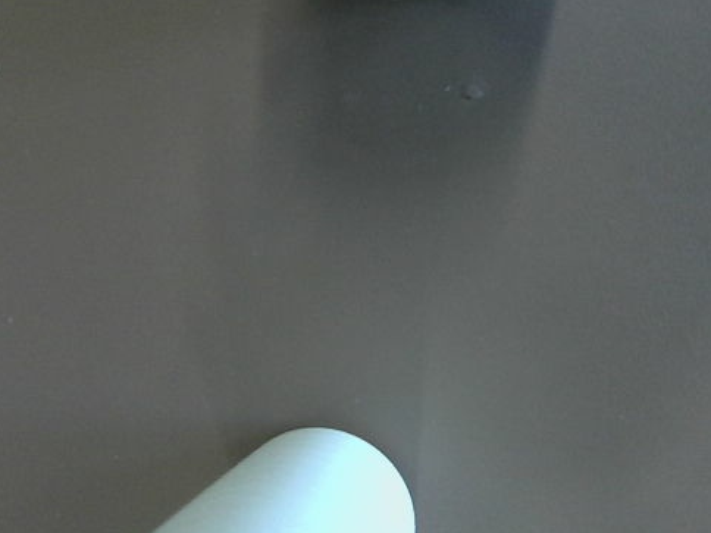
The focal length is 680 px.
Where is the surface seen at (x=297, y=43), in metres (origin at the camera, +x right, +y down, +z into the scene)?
(-0.016, -0.063, 0.193)

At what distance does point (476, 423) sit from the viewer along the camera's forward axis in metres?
0.202

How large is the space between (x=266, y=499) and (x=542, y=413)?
0.085 meters

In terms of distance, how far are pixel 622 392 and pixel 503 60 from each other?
0.099m

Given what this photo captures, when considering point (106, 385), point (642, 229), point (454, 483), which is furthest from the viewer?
point (106, 385)

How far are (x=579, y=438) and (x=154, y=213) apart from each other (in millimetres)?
144

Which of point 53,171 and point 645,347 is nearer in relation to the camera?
point 645,347

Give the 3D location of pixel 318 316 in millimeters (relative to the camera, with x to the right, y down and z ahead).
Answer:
(-11, 15, 207)

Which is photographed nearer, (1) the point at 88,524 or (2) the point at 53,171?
(2) the point at 53,171

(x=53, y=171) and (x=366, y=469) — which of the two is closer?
(x=366, y=469)

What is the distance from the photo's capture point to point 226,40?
0.197m

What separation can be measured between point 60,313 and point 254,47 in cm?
10.7

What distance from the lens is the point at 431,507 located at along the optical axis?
0.689 ft

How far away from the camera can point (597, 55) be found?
0.577 feet

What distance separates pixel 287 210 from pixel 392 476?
0.085m

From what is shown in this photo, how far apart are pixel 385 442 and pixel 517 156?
95 mm

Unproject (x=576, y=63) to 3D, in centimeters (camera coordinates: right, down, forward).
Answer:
(5.9, -5.4, 17.7)

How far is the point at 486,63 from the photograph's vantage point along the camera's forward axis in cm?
18.3

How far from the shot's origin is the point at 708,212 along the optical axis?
0.580 ft

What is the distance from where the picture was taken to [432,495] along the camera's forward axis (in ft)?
0.686

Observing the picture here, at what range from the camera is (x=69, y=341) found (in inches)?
8.93

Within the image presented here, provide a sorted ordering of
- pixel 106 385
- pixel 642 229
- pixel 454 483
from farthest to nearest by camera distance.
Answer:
pixel 106 385 → pixel 454 483 → pixel 642 229

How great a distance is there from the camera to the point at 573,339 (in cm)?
19.1
